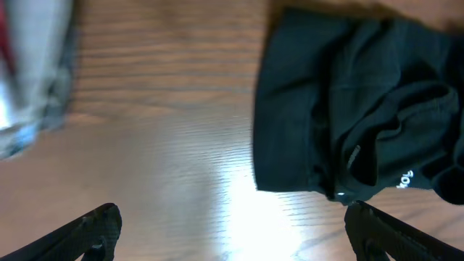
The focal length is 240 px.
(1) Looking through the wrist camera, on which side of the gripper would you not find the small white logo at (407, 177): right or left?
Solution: left
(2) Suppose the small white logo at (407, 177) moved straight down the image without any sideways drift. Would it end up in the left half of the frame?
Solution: no
